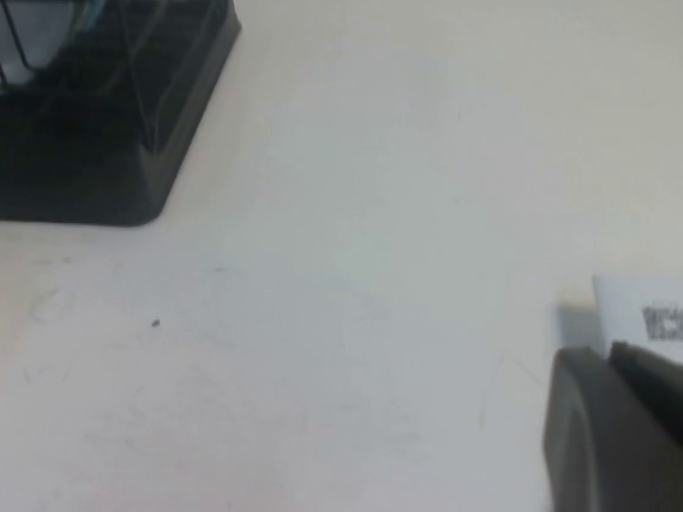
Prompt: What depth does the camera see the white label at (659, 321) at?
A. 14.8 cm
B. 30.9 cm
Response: B

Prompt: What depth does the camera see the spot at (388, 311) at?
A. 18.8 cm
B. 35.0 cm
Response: B

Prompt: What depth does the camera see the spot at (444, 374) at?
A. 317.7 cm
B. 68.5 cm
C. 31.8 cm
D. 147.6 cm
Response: C

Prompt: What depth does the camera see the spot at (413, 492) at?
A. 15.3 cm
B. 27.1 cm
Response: B

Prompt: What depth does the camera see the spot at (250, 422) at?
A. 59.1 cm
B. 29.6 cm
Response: B

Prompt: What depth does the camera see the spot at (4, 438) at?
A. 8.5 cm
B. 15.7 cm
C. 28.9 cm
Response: C

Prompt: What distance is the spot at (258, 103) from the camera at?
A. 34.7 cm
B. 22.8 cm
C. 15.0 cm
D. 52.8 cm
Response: D

